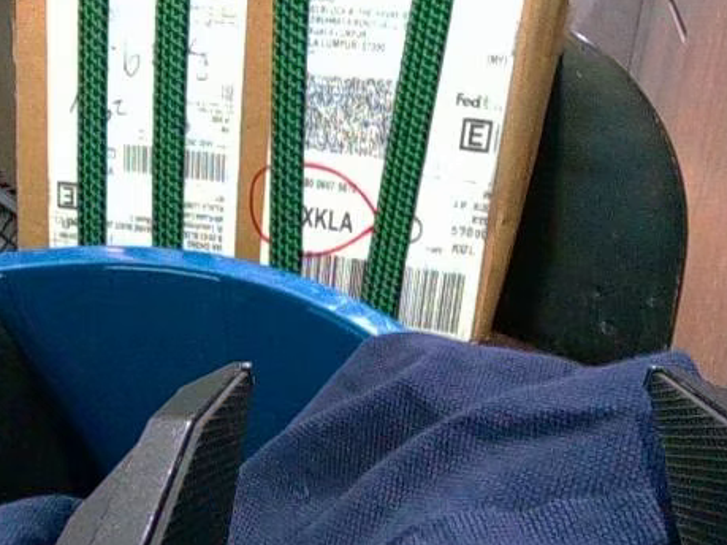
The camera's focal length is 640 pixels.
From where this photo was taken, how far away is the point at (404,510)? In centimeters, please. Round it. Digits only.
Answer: 12
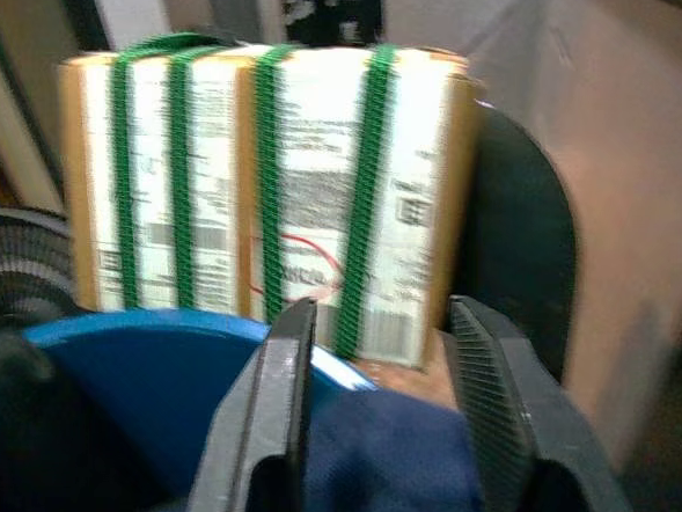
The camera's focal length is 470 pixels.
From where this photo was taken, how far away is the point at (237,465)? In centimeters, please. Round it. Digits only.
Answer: 6
